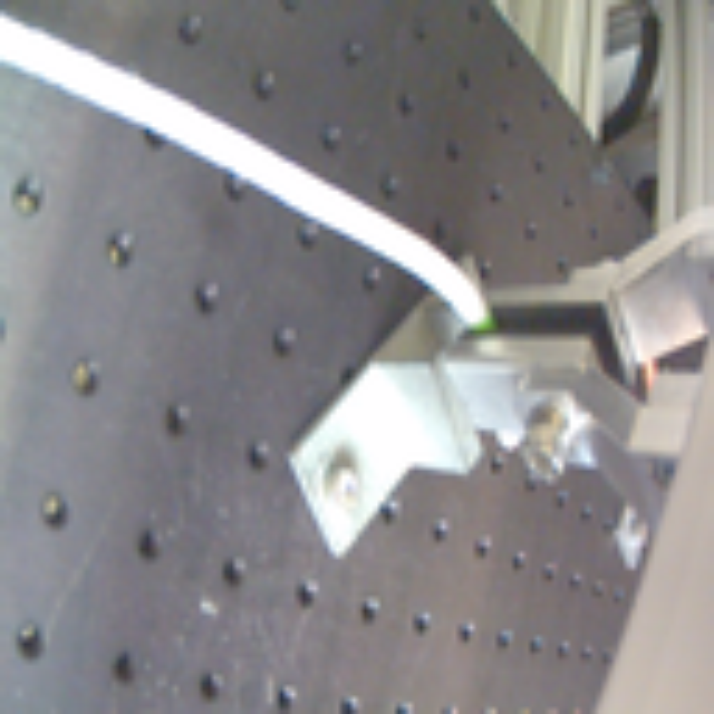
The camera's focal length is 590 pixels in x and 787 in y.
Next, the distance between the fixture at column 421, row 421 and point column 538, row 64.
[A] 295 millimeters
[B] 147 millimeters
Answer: [B] 147 millimeters
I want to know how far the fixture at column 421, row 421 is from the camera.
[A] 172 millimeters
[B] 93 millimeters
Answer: [A] 172 millimeters
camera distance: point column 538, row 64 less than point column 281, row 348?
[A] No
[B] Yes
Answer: [A] No
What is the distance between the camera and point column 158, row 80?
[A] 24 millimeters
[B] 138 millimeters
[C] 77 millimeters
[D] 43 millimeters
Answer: [B] 138 millimeters
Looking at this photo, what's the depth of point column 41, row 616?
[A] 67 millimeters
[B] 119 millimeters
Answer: [B] 119 millimeters
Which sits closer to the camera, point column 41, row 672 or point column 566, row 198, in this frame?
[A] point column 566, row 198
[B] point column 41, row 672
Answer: [B] point column 41, row 672
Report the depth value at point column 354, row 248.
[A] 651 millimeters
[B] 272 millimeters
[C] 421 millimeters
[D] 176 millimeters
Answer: [D] 176 millimeters
